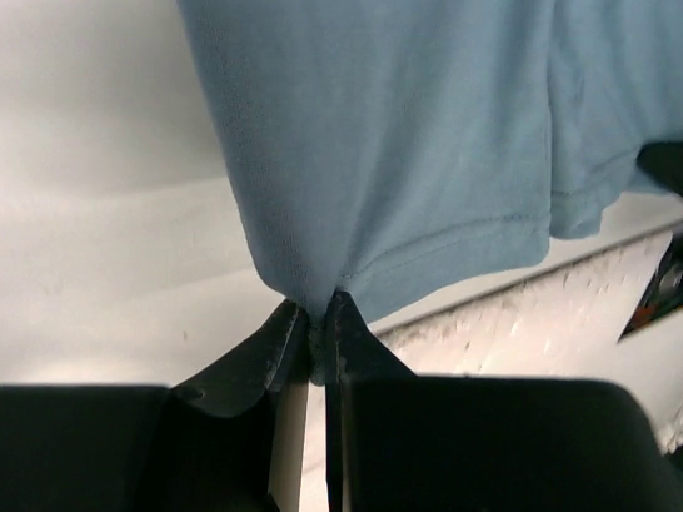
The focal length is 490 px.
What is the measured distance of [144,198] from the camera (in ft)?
0.525

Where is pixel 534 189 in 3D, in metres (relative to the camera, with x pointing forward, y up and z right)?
(0.238, 0.032, 0.094)

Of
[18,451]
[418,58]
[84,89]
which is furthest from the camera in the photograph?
[418,58]

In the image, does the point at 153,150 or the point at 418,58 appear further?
the point at 418,58

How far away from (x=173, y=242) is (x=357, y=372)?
0.113 m

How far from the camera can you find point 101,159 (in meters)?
0.146

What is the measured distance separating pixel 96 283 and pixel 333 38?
0.384 feet

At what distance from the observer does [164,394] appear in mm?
41

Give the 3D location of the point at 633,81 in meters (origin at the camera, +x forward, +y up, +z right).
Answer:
(0.230, 0.083, 0.139)

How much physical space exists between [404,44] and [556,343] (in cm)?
29.3

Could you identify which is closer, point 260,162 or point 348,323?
point 348,323

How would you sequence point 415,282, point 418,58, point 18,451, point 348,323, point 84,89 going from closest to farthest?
1. point 18,451
2. point 348,323
3. point 84,89
4. point 418,58
5. point 415,282

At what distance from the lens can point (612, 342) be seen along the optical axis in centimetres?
44.4

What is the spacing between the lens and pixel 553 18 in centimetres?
19.6

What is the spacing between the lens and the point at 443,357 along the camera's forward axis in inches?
12.27

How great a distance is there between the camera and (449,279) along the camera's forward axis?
0.248 metres

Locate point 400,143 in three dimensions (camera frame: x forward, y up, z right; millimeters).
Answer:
(195, 45, 24)

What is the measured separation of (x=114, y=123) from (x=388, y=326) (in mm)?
173

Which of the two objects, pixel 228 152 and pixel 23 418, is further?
pixel 228 152

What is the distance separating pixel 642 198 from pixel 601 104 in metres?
0.123

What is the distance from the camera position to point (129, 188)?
156 millimetres

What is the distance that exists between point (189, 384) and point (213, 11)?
0.110m

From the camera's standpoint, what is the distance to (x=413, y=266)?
0.764 feet
